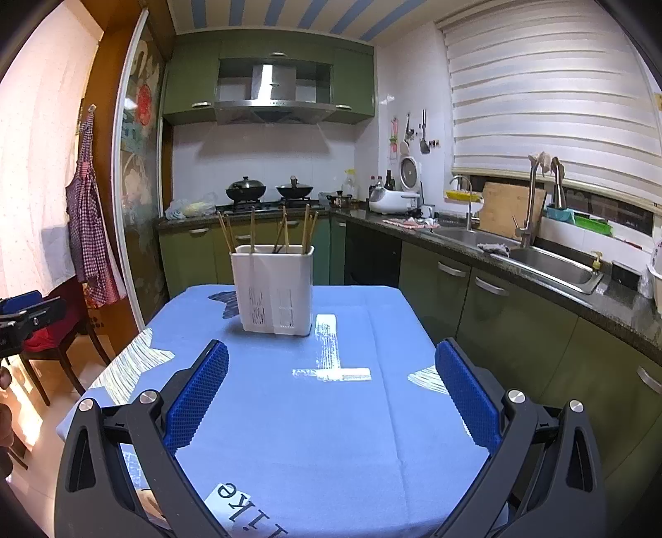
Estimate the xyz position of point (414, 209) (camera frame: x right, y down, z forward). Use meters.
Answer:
(0.580, -0.431, 1.616)

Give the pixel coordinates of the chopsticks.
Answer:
(252,231)

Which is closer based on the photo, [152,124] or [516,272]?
[516,272]

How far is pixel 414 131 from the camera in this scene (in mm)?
1622

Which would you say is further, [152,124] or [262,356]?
[152,124]

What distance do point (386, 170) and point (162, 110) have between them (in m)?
1.904

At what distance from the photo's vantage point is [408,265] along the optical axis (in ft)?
3.544

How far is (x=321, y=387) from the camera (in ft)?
1.114

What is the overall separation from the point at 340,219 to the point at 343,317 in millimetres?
1267

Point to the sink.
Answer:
[550, 265]

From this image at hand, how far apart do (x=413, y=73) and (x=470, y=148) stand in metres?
0.837

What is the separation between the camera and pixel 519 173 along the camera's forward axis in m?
0.993

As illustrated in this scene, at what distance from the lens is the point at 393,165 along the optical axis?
1904 mm

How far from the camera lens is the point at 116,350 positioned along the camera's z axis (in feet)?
3.589

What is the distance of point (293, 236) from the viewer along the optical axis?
1838mm

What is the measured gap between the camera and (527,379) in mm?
524

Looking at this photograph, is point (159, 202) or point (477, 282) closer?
point (477, 282)

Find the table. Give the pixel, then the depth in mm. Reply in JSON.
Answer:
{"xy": [314, 414], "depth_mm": 291}

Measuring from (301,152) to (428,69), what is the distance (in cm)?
135.8

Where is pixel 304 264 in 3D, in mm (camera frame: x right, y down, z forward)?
(-40, -14, 415)

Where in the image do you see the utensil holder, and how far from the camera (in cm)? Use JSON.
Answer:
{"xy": [272, 289], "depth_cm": 43.3}
